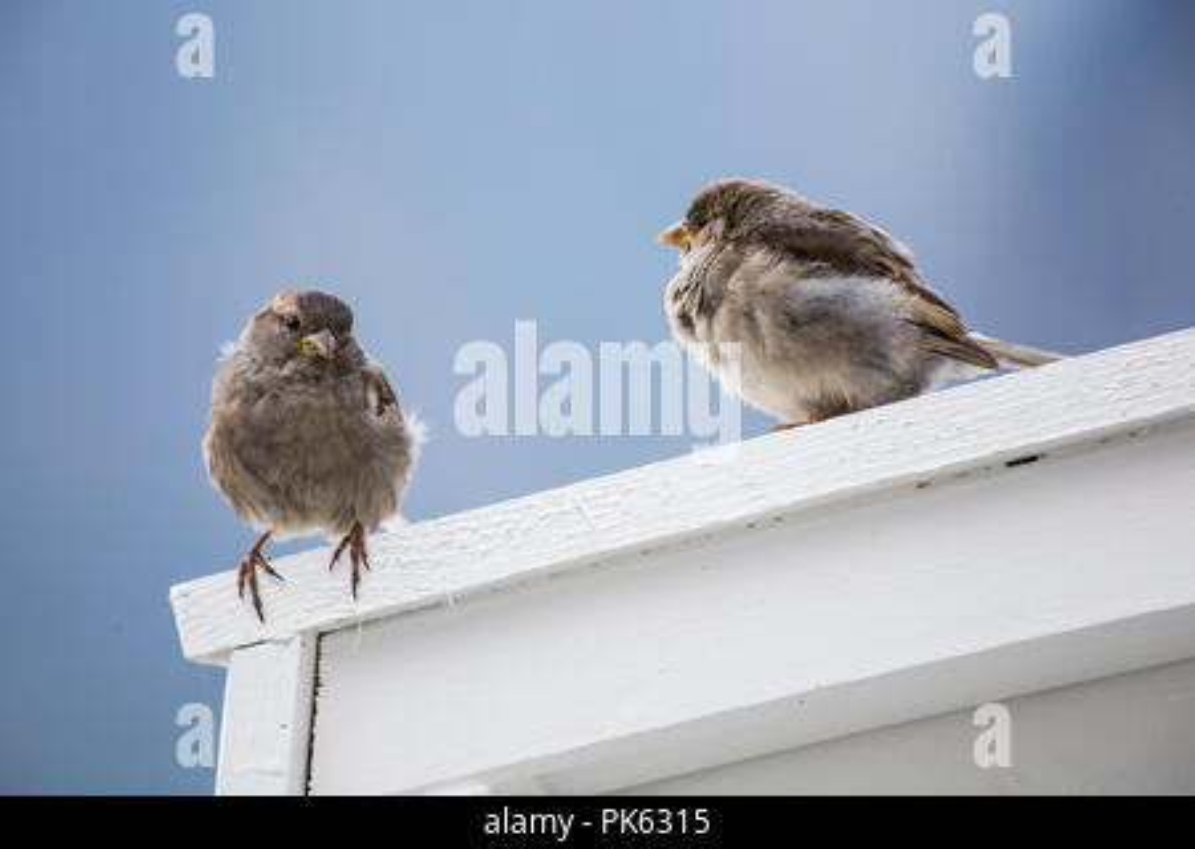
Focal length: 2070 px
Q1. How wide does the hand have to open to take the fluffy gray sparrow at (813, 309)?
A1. 2.9 in

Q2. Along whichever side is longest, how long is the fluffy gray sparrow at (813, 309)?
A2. 5.5 in

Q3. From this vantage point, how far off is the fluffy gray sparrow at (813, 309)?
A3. 28.0 in

